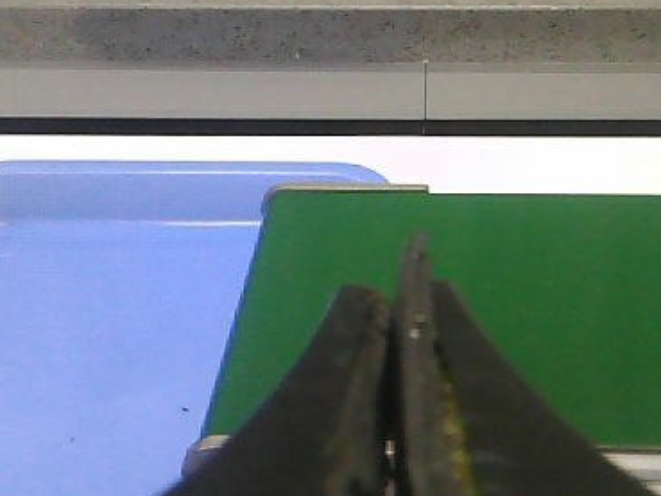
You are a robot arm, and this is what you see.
Depth of pixel <649, 468> from the viewer? Roughly is fine.
Answer:
~30 centimetres
Range to the blue tray at <34, 359>? Roughly is fine.
Answer:
~44 centimetres
How far is pixel <316, 371> from me, looking through this camera? Roughly is fine.
Answer:
~9 centimetres
What is the distance between the camera and pixel <529, 407>? Roughly is fine.
Answer:
~8 centimetres
Give me the depth of pixel <158, 215>. Roughly is fine.
Answer:
~52 centimetres
From this vantage point, how far off is pixel <389, 151>? Roughly is fine.
Answer:
~57 centimetres
is pixel <527, 298> nearer to camera compared to pixel <267, 95>
Yes or no?
Answer:
yes
distance pixel <529, 407> and the blue tray at <34, 359>
Roughly is fine.
Answer:
~39 centimetres
